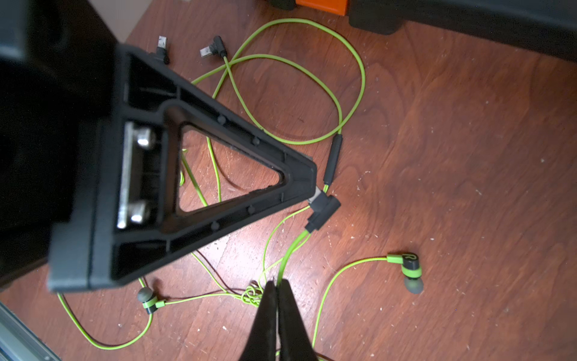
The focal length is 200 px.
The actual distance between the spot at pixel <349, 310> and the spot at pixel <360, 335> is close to 2.0 cm.
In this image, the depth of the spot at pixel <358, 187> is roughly 15.5 cm.
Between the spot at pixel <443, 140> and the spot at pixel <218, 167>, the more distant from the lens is the spot at pixel <218, 167>.
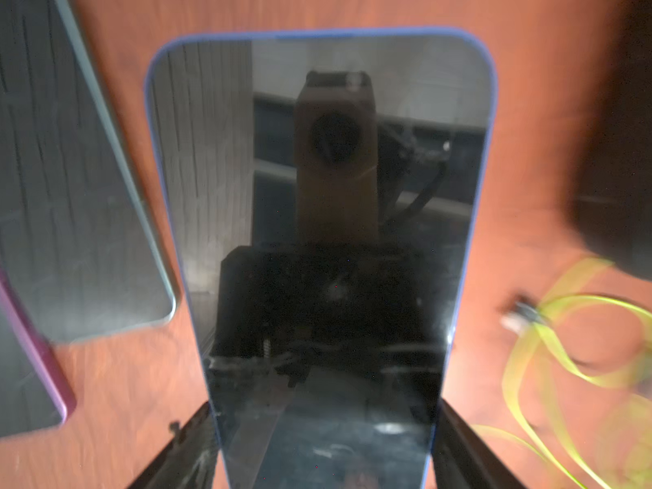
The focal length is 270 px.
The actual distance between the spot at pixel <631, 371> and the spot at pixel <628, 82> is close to 20.5 cm.
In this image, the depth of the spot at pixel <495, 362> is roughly 19.5 cm.
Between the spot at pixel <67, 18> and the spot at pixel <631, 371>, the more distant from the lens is the spot at pixel <631, 371>.
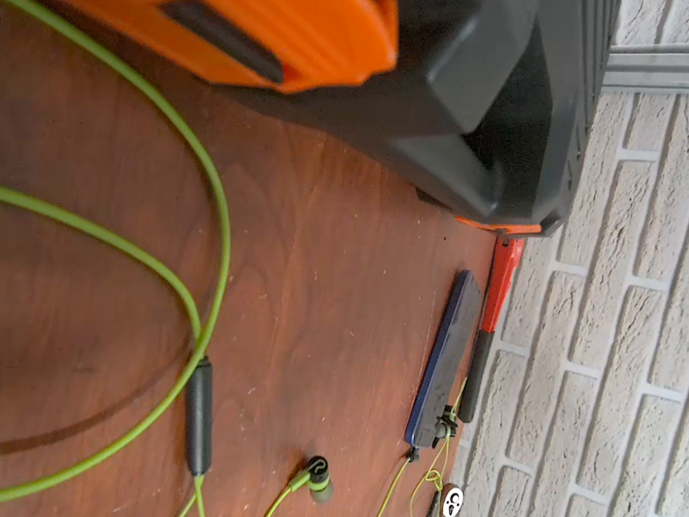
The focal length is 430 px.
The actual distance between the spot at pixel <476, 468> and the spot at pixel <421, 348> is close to 36.9 cm.
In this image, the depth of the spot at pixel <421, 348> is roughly 31.6 cm.
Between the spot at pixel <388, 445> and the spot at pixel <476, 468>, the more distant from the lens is the spot at pixel <476, 468>.
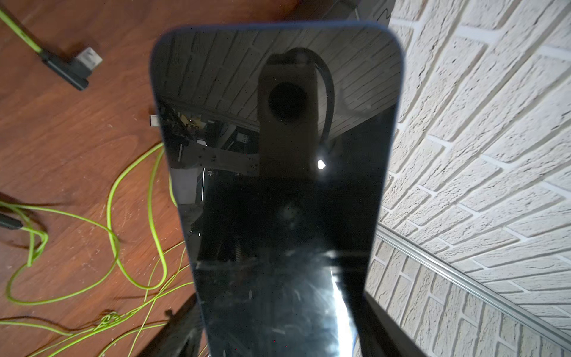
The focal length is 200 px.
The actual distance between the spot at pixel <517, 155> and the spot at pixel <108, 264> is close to 58.6 cm.
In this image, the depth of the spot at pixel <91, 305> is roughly 18.4 cm.
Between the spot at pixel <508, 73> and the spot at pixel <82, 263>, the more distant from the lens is the spot at pixel <508, 73>.
